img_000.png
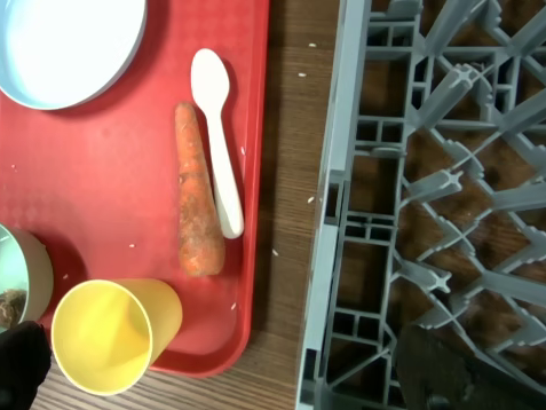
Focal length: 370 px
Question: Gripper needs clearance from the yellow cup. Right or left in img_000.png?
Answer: right

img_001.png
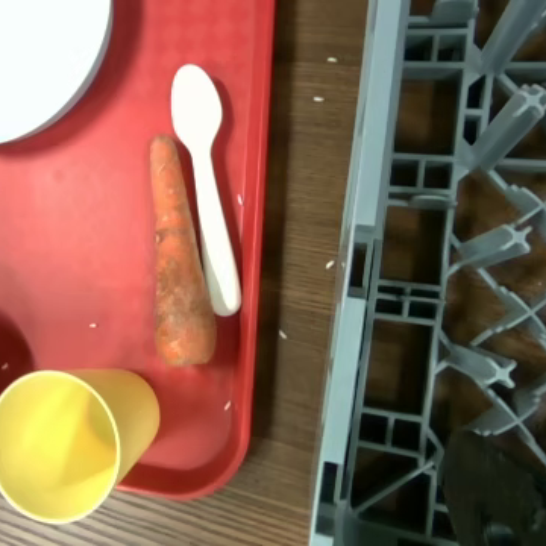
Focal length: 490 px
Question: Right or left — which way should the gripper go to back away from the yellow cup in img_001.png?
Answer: right

